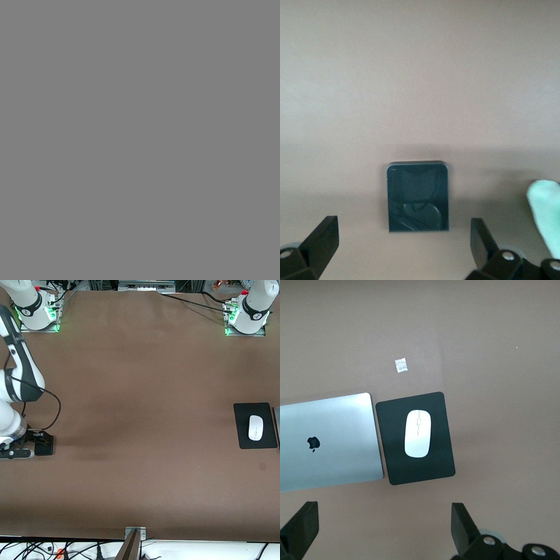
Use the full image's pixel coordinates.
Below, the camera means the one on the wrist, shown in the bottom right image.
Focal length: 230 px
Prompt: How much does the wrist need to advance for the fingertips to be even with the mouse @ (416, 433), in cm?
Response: 37.5 cm

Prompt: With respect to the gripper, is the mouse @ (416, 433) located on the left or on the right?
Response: right

